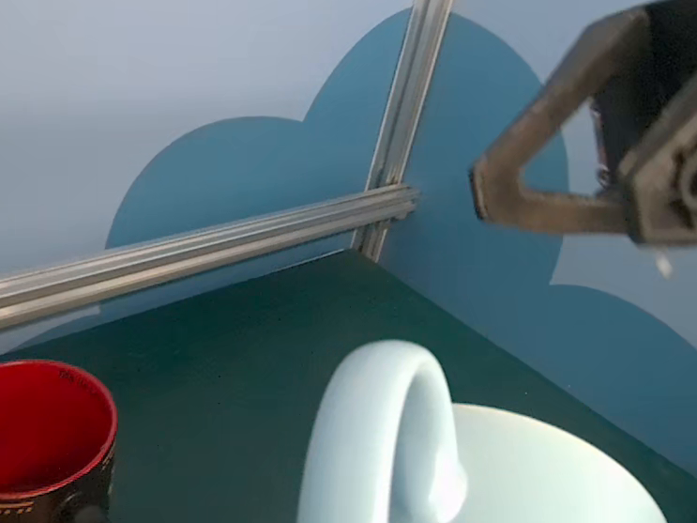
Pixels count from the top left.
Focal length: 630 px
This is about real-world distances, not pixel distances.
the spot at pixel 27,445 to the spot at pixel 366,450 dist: 39.0 centimetres
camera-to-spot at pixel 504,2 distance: 74.9 centimetres
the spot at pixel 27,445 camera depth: 40.7 centimetres
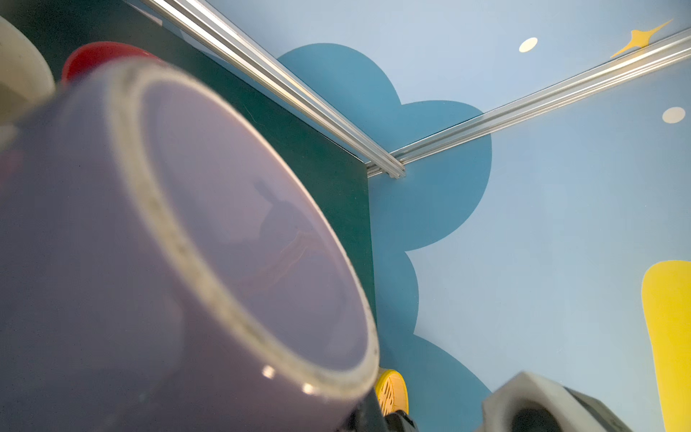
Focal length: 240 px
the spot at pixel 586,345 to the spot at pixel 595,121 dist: 40.6 centimetres
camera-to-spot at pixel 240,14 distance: 32.9 centimetres
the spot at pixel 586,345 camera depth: 46.1 centimetres
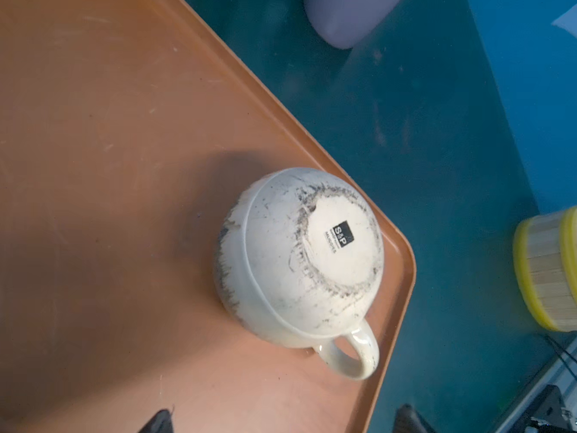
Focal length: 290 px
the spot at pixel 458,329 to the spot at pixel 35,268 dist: 37.6 centimetres
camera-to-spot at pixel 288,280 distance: 12.9 centimetres
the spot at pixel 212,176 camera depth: 21.7 centimetres
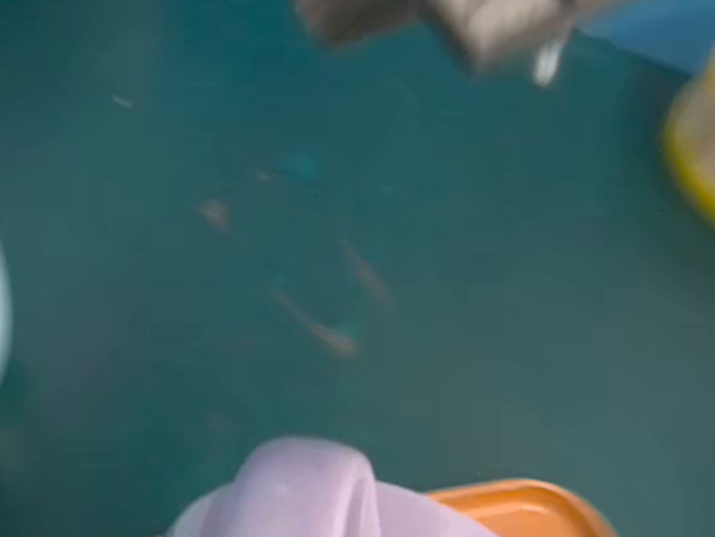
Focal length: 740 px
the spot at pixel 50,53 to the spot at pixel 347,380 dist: 29.1 centimetres
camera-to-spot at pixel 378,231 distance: 45.2 centimetres
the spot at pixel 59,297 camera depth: 37.7 centimetres
